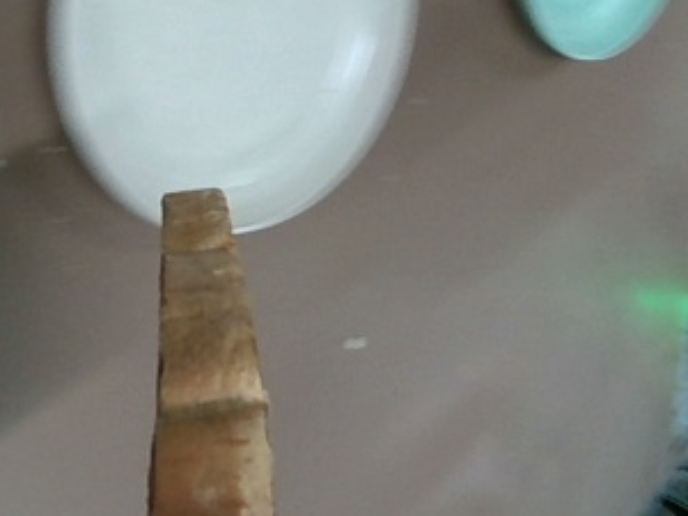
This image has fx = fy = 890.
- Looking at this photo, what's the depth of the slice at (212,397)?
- 14.2 centimetres
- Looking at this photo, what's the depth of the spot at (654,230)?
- 83.2 centimetres
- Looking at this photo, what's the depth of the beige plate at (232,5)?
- 41.1 centimetres
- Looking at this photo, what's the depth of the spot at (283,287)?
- 50.9 centimetres
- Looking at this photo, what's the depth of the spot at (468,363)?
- 68.0 centimetres
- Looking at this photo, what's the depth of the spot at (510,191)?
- 64.2 centimetres
